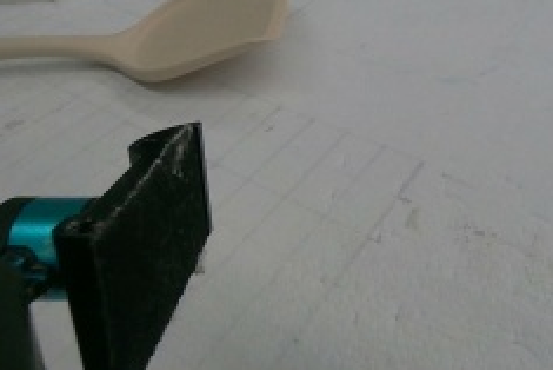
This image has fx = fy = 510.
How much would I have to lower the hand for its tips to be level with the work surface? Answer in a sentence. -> I'd estimate 3.0 inches.
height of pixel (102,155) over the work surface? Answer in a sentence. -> It's 0.0 inches up.
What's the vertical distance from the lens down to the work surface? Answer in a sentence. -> It's 6.1 inches up.
